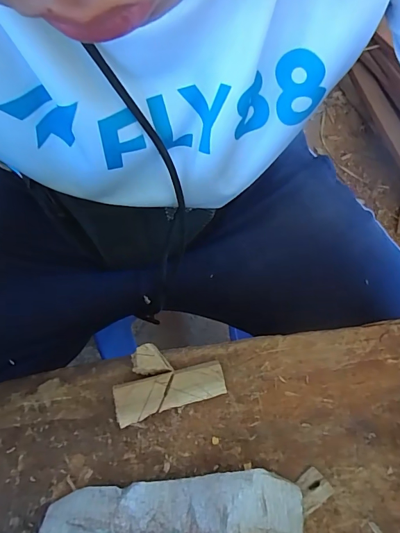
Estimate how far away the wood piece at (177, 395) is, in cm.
21.8
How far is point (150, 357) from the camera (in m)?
0.226
